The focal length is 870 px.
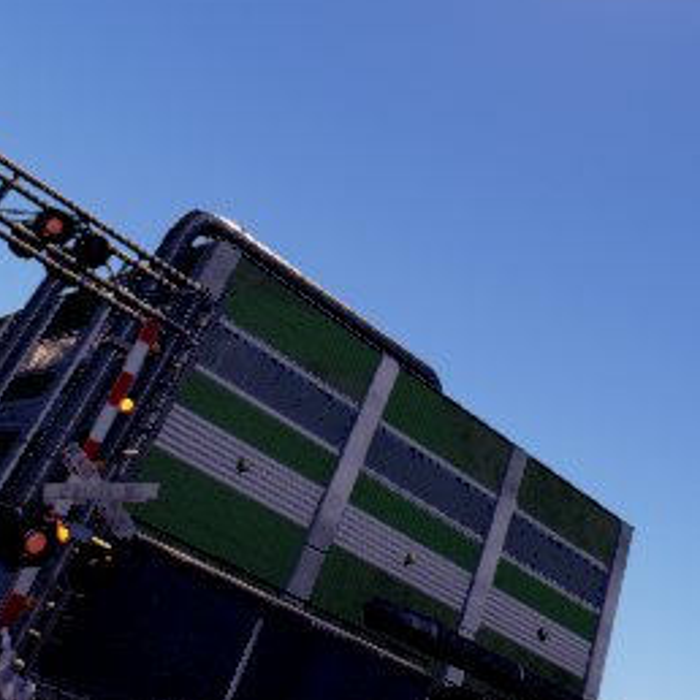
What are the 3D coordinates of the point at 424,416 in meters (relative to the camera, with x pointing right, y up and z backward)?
(3.18, -2.55, -35.75)

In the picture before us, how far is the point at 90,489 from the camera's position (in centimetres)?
1605

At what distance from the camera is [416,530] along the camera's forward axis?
3511cm

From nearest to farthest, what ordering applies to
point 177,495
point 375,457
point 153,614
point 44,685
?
point 44,685 → point 153,614 → point 177,495 → point 375,457

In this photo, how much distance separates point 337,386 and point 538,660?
15070 mm

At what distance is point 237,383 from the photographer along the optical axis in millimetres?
31224

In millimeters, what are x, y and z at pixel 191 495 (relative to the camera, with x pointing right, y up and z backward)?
(-4868, -4444, -29920)

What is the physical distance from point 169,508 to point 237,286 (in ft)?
24.7

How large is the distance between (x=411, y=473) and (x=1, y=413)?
711 inches

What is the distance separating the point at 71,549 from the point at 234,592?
31.3 ft

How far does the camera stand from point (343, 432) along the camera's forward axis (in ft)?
110

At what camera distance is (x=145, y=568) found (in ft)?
77.3

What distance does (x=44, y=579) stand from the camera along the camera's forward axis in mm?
15749

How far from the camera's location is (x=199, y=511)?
98.6 feet

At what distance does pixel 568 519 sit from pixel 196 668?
69.1 ft

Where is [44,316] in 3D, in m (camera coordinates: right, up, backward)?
(-13.71, 1.81, -42.12)

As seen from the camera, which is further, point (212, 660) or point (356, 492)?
point (356, 492)

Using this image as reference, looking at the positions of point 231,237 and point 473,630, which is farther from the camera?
point 473,630

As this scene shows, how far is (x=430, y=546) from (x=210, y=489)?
32.0 feet

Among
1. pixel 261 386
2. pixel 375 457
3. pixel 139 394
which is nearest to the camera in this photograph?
pixel 139 394

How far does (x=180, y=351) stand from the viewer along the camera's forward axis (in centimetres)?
1912

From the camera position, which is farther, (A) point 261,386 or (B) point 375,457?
(B) point 375,457

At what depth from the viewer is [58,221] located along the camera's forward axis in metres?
16.6
